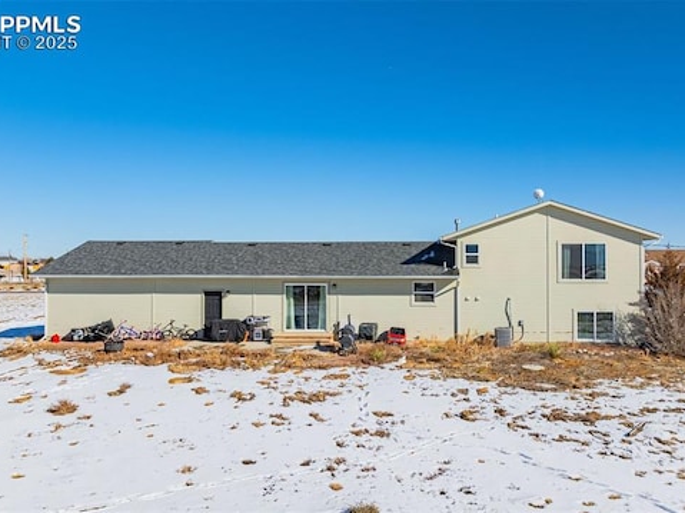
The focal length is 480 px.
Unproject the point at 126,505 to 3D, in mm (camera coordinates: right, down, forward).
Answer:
(-2776, 3211, 6351)

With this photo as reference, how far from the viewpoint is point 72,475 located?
7.26 metres

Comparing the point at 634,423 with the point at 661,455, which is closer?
the point at 661,455

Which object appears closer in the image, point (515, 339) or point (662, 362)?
point (662, 362)

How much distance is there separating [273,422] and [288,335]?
8913 mm

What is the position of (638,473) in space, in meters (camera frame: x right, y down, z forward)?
(4.36, 3.20, 6.98)

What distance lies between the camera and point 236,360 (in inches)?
577

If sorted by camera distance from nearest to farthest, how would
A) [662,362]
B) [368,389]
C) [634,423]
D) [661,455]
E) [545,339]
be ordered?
1. [661,455]
2. [634,423]
3. [368,389]
4. [662,362]
5. [545,339]

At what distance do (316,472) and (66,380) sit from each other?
8566 millimetres

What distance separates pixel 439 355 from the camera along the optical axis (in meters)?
15.3

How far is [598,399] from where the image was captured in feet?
35.3

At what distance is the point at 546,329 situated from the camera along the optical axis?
17.5 meters

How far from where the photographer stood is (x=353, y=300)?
726 inches

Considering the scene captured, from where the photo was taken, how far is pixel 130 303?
737 inches

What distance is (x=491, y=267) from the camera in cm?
1779

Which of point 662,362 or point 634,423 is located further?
point 662,362

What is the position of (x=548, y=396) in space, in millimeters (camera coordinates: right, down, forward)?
(4769, 3240, 11034)

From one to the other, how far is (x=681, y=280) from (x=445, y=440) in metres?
12.7

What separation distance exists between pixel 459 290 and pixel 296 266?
20.7ft

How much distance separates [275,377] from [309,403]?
2492 mm

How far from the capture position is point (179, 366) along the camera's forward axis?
45.6 ft

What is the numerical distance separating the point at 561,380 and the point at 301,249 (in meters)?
11.8

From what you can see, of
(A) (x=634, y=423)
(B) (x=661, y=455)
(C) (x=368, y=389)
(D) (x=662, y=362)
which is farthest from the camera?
(D) (x=662, y=362)
